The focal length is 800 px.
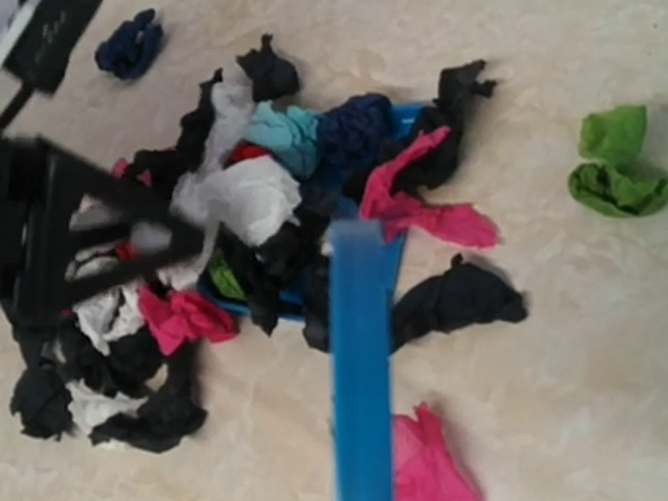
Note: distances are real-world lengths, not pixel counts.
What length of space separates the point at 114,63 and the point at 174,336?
297 millimetres

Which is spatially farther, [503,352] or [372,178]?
[372,178]

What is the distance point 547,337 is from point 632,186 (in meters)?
0.07

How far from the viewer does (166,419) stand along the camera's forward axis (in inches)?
15.64

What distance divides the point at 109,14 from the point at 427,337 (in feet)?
1.50

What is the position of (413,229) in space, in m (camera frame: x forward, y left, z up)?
(0.395, -0.039, 0.011)

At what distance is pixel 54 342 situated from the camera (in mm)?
494

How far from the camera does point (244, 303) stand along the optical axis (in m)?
0.41

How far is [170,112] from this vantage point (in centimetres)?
54.9

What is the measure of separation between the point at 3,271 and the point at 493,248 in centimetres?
21.5

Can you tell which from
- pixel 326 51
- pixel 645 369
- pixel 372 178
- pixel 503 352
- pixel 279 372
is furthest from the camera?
pixel 326 51

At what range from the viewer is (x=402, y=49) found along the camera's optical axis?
461mm

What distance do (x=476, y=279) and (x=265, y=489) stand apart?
0.455 feet

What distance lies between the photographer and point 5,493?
460 millimetres

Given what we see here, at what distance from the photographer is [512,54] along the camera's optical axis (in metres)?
0.41

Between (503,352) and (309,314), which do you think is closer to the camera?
(503,352)

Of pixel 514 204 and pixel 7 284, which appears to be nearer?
pixel 7 284

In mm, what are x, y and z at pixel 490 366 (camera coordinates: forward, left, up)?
(339, -67, -50)

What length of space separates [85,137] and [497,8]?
0.32m

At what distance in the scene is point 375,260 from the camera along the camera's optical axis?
0.381ft

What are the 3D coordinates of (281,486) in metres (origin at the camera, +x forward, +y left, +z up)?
(0.364, 0.025, -0.110)

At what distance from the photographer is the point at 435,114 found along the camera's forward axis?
39.4 cm

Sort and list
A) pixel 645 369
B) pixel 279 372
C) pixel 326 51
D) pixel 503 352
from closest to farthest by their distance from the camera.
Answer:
pixel 645 369
pixel 503 352
pixel 279 372
pixel 326 51
